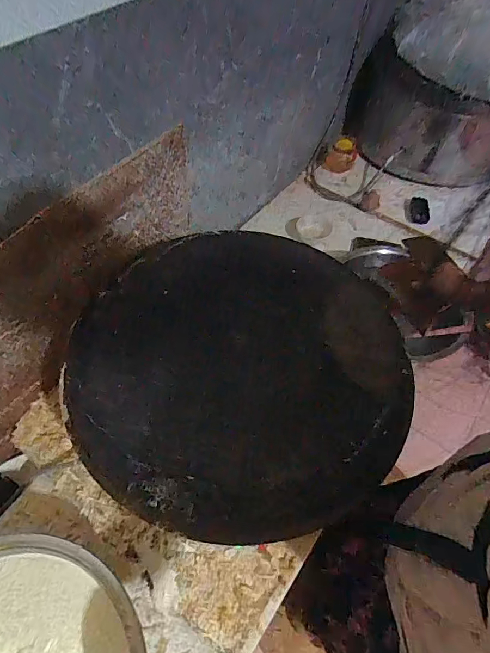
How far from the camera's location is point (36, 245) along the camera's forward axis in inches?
24.28

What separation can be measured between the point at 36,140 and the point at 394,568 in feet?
2.584

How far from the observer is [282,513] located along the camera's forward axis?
494mm

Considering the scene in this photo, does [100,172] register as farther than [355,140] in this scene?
No

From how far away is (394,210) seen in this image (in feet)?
3.957

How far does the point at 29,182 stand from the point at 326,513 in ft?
2.039

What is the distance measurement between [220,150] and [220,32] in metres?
0.324

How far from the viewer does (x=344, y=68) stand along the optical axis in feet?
3.369

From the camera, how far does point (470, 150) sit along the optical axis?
119.2cm

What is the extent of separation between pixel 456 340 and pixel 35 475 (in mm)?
905

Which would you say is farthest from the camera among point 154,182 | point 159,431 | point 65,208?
point 154,182

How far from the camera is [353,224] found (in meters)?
1.198

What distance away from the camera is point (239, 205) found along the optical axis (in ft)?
3.627

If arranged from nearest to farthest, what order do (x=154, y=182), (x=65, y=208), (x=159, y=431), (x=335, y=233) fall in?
(x=159, y=431), (x=65, y=208), (x=154, y=182), (x=335, y=233)

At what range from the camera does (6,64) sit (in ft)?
1.435

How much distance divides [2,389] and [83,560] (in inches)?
14.23

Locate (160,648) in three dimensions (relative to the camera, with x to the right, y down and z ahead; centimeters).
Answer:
(-13.8, 53.0, 62.2)

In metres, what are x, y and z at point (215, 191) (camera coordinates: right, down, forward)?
(-0.076, -0.339, 0.974)

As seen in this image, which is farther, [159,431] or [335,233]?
[335,233]

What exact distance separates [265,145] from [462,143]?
1.953 ft

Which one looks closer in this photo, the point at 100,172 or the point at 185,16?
the point at 185,16

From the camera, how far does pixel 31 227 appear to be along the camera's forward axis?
598mm

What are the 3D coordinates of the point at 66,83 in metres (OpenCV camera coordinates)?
(-0.241, -0.328, 0.520)
